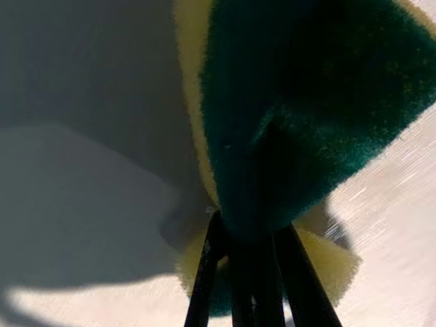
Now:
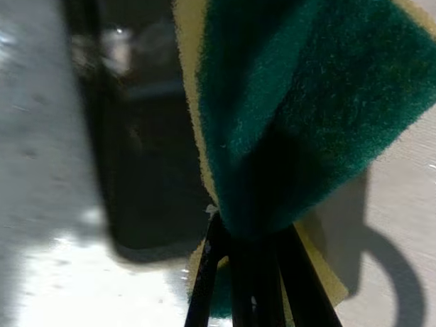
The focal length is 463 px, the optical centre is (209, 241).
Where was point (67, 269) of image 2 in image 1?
out of view
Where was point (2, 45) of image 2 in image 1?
out of view
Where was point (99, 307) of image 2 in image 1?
out of view
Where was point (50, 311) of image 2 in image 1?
out of view
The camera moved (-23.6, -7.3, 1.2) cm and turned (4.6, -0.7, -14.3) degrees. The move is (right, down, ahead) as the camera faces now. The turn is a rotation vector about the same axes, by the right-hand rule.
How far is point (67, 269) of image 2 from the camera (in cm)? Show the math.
Match in image 1: out of view, so can't triangulate
Depth: about 19.4 cm
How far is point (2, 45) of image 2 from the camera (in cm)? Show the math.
Match in image 1: out of view, so can't triangulate
Depth: about 15.4 cm
